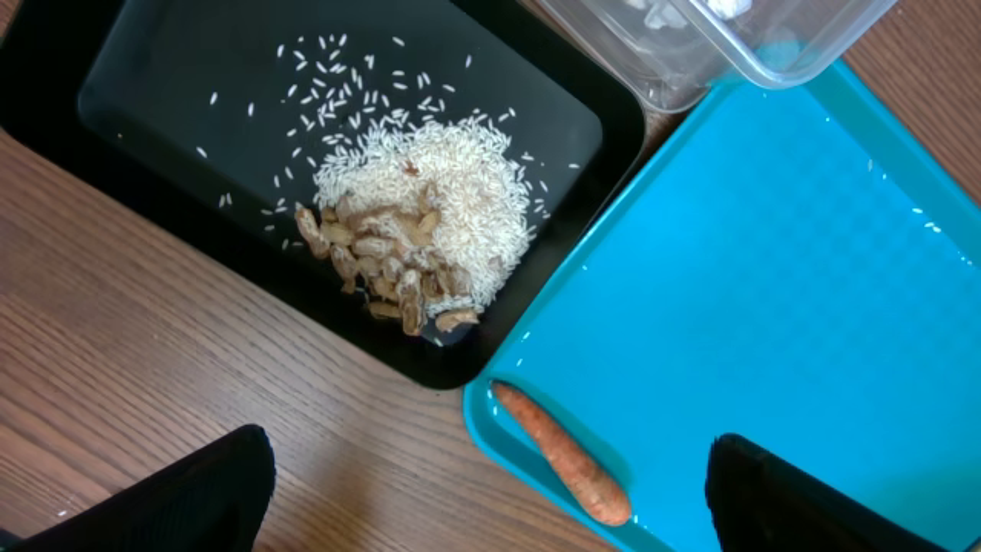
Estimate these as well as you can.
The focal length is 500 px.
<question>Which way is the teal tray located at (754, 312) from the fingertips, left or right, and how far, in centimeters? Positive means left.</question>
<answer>-16.7</answer>
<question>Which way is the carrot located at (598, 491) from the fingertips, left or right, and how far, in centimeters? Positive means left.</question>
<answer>-6.6</answer>
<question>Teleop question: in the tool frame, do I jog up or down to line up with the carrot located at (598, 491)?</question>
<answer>down</answer>
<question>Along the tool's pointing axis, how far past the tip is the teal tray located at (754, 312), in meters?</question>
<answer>0.202</answer>
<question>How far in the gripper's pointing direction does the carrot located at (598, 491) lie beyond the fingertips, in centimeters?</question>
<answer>14.6</answer>
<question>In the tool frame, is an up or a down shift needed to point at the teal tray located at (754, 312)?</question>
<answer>down</answer>
